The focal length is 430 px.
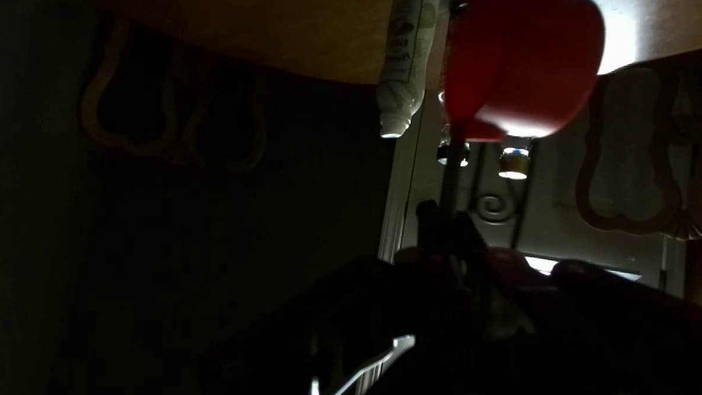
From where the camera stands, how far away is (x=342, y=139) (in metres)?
1.237

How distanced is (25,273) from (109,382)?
365mm

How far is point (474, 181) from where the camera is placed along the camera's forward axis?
1207mm

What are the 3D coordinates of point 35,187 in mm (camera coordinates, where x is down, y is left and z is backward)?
(-24, 749, -1048)

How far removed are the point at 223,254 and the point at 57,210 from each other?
16.48 inches

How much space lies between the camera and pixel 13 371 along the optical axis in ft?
3.544

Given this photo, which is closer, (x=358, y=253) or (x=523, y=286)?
(x=523, y=286)

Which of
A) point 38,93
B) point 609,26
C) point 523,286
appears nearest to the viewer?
point 523,286

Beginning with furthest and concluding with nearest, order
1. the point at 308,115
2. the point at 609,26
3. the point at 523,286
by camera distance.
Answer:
the point at 308,115
the point at 609,26
the point at 523,286

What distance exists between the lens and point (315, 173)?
1.236 m

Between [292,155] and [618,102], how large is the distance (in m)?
0.868

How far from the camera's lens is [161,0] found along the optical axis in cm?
69.0

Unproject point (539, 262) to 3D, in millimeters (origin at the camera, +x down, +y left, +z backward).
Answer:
(180, -520, -1176)

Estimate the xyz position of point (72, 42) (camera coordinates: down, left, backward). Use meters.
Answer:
(-0.380, 0.682, -1.078)

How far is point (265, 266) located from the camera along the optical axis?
1228 mm

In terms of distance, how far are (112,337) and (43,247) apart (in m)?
0.300

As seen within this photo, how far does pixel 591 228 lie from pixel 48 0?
1434 millimetres

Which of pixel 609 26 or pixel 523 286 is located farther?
pixel 609 26

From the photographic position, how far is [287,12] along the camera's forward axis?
64.4cm

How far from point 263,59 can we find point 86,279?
822 millimetres

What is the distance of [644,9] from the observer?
48.0cm

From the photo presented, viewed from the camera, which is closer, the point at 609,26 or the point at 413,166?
the point at 609,26

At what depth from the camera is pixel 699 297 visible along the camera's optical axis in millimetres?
1037
